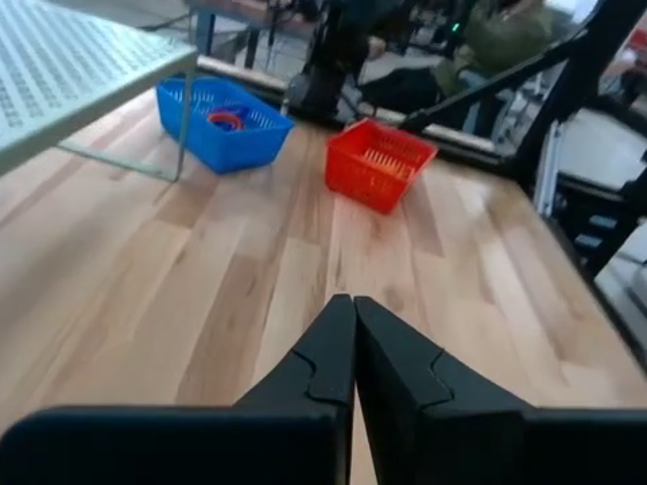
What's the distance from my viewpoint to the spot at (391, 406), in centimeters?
7.1 centimeters, roughly.
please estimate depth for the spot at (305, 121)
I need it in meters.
The depth is 0.711 meters.
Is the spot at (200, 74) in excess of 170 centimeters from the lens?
no
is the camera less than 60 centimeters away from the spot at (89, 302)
yes
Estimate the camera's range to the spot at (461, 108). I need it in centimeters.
73.4 centimeters, roughly.
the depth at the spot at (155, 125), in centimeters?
56.0 centimeters from the camera.
